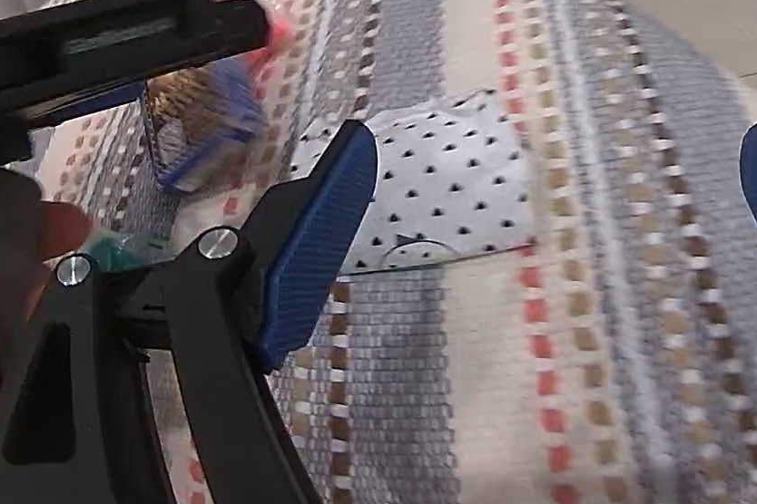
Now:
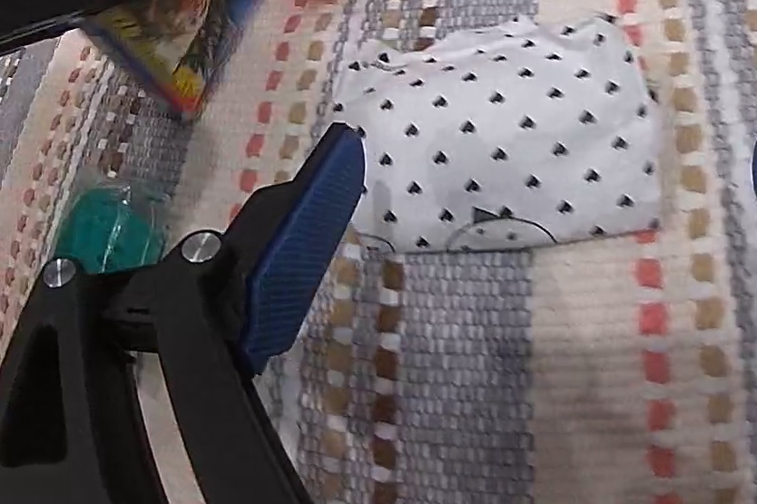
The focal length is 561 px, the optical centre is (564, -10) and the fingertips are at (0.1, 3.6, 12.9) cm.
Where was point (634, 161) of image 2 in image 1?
[511, 193]
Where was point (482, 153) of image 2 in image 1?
[399, 194]
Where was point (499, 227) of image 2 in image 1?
[416, 248]
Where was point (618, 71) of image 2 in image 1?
[495, 129]
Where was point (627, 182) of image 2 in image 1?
[507, 209]
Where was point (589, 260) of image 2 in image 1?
[486, 270]
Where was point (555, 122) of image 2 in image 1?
[450, 168]
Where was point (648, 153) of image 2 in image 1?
[521, 187]
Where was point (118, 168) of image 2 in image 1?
[117, 229]
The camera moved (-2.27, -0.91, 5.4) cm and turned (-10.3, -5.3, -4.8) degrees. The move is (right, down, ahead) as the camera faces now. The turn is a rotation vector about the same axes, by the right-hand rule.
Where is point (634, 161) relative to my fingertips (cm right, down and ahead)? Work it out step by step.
Match in image 1: (511, 193)
Lens distortion: too large to triangulate
Estimated depth ≈ 13.7 cm
Right of the camera ≈ 1.8 cm
Down from the camera ≈ 4.4 cm
Offset = (right, down, depth) − fingertips = (1.8, 4.4, 13.7) − (0.1, 3.6, 12.9) = (1.7, 0.8, 0.8) cm
Between the fingers? maybe
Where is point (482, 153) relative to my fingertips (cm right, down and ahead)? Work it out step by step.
Match in image 1: (399, 194)
Lens distortion: too large to triangulate
Estimated depth ≈ 13.9 cm
Right of the camera ≈ -2.1 cm
Down from the camera ≈ 4.2 cm
Offset = (right, down, depth) − fingertips = (-2.1, 4.2, 13.9) − (0.1, 3.6, 12.9) = (-2.2, 0.6, 1.0) cm
Between the fingers? maybe
